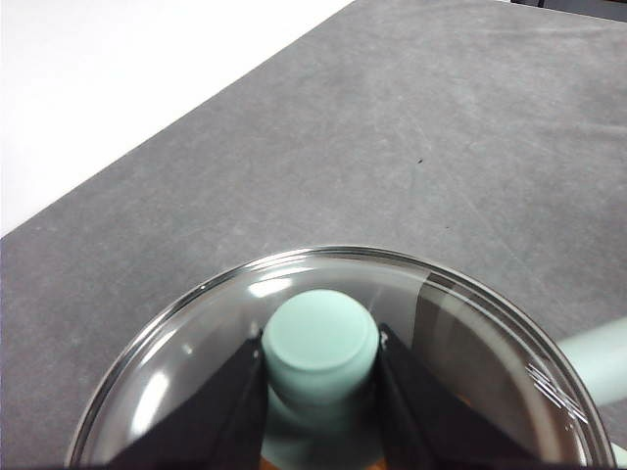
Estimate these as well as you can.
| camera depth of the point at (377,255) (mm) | 181 |
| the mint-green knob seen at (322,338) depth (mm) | 104 |
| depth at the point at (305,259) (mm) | 184 |
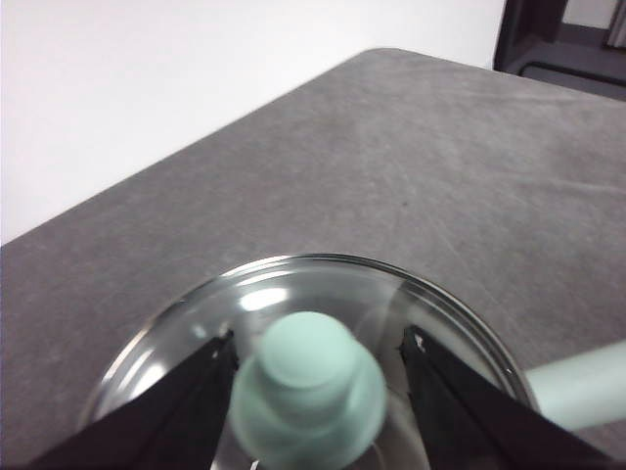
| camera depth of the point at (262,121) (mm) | 611 |
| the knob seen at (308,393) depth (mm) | 124 |
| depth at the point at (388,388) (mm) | 196 |
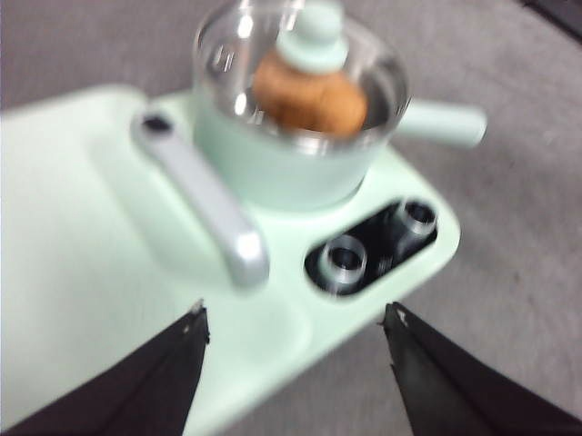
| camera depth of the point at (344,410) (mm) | 314 |
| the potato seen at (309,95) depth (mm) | 297 |
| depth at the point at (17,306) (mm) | 221 |
